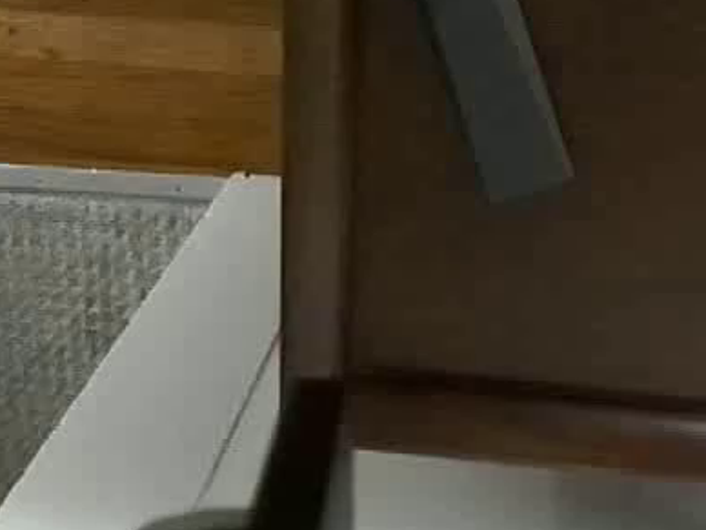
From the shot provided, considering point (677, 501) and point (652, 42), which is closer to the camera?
point (652, 42)

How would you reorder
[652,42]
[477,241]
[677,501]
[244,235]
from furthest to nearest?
[244,235] > [677,501] > [477,241] > [652,42]

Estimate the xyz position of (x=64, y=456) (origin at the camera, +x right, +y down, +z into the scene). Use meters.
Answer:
(-0.204, 0.136, 0.969)

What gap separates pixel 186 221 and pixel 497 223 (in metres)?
0.818

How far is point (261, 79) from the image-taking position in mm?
1385

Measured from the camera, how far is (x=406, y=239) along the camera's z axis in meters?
0.696

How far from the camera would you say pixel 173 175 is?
144.2cm

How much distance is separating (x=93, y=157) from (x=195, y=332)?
412 millimetres

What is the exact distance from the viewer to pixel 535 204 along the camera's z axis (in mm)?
675

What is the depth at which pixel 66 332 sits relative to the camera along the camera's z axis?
5.055 feet

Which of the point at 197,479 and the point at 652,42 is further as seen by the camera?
the point at 197,479

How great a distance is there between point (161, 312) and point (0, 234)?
42.4 centimetres

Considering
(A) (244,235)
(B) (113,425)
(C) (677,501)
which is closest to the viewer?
(C) (677,501)

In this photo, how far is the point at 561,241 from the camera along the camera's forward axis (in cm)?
68.1

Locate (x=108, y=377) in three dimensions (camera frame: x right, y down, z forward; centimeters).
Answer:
(-18.9, 8.8, 106.0)

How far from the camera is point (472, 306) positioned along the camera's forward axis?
708 millimetres

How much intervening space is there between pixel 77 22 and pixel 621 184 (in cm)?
86.6

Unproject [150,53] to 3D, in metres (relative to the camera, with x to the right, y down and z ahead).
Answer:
(-0.207, -0.217, 1.396)

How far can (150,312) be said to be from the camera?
3.781ft

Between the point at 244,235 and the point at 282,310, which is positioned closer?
the point at 282,310

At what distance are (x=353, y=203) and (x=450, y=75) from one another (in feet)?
0.314

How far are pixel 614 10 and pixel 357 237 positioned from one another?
0.178 m

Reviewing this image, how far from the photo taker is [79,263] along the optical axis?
150.3cm
